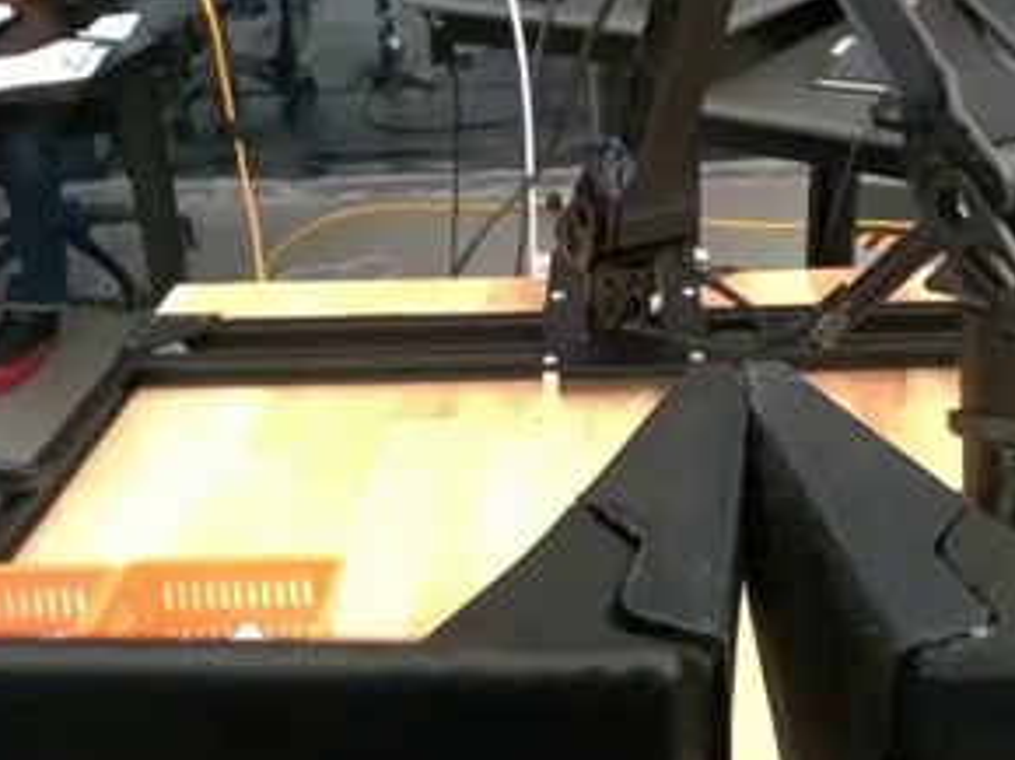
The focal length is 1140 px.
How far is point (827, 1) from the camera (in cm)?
139.7
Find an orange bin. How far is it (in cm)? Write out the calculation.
Pixel: (173, 600)
Endpoints: (103, 598), (330, 598)
Size in pixels = 330 - 103 = 227 px
Actual size ≈ 11.0 cm
Distance = focal length × actual size / size in pixels = 1140 × 11.0 / 227 = 55.2 cm
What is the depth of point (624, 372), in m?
0.812
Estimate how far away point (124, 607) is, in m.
0.552
